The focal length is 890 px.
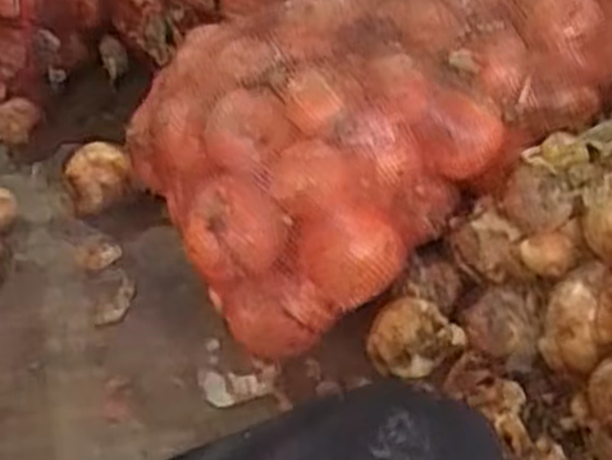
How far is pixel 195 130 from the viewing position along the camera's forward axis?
94.2cm

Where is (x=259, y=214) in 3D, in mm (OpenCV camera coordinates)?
(-47, -16, 910)

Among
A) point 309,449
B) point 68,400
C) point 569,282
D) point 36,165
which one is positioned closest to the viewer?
point 309,449

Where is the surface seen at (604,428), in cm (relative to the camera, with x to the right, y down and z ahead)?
(27.3, 18.1, 81.8)

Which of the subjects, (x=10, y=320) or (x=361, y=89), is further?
(x=10, y=320)

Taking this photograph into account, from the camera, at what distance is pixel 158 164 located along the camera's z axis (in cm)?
104.2

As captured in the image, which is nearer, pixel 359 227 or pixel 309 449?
pixel 309 449

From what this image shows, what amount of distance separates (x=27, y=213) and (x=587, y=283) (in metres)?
0.761

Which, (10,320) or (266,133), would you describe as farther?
(10,320)

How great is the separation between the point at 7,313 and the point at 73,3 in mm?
549

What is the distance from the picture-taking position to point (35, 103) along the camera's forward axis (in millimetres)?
1352

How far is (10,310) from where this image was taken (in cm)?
108.1

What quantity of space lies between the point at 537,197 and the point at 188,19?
595 mm

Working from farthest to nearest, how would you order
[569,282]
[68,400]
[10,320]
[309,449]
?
[10,320] → [68,400] → [569,282] → [309,449]

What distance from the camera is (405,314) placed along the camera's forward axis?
0.919 meters

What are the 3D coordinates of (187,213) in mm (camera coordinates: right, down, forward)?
(-119, -18, 910)

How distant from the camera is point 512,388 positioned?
2.900 ft

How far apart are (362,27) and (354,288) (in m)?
0.282

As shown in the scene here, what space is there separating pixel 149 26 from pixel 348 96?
1.570ft

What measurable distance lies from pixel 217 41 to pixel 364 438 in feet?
2.383

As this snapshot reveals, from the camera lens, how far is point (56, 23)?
141.8 centimetres

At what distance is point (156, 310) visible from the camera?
3.486 feet

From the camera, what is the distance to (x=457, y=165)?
924 mm
